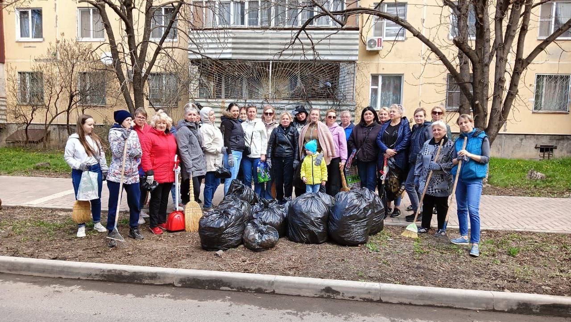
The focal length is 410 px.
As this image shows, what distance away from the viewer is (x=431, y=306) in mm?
3887

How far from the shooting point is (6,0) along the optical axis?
12.4 m

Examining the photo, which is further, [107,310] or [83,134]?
[83,134]

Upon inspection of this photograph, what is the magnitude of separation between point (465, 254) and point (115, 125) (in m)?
4.86

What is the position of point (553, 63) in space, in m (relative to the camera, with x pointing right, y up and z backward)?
(9.86, 3.60, -14.95)

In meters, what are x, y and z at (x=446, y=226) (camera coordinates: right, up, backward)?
(2.52, -1.02, -6.36)

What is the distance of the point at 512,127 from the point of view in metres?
15.3

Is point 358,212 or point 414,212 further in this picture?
point 414,212

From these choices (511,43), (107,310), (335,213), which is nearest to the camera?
(107,310)

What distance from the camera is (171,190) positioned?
7914 mm

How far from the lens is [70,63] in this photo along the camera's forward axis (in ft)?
51.4

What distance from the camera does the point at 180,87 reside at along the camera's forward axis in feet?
47.7

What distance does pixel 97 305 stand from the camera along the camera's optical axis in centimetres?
381

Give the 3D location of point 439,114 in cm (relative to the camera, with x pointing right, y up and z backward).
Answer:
(236, 71, -622)

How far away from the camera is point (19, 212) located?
7.26 m

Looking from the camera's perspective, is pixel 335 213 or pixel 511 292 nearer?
pixel 511 292

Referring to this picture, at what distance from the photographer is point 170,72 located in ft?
46.3

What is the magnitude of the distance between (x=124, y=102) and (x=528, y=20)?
14.4m

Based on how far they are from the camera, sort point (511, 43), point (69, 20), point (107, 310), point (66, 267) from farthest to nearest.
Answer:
point (69, 20)
point (511, 43)
point (66, 267)
point (107, 310)

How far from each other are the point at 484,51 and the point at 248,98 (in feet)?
29.3

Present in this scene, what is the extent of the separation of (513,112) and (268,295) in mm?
13938

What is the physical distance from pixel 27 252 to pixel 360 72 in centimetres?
1301

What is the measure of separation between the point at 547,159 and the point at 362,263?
13.5 m
